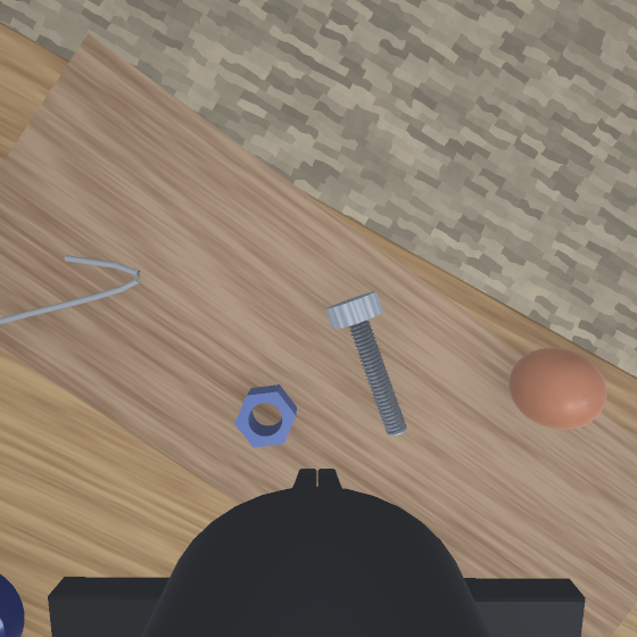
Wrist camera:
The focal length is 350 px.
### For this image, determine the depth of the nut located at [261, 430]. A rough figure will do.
That's 10 inches.

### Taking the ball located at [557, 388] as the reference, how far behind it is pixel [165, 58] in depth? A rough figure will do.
Pixel [165, 58] is farther by 26 inches.

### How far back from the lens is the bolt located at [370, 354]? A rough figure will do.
About 10 inches.

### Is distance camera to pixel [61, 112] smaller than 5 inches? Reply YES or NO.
NO

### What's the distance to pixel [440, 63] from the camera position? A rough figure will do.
That's 35 inches.

